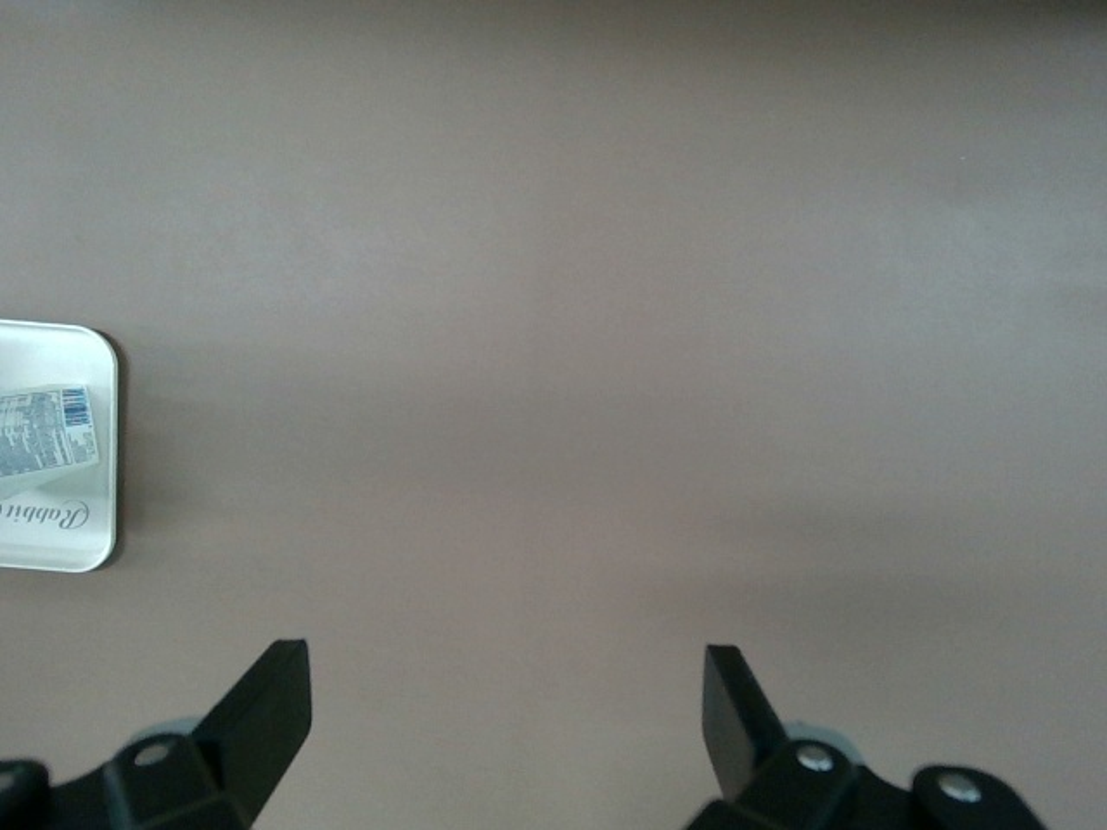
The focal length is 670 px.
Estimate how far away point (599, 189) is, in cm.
56.4
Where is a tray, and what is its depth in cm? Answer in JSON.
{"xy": [54, 517], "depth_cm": 59.3}
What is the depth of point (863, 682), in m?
0.608
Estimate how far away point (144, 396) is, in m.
0.586
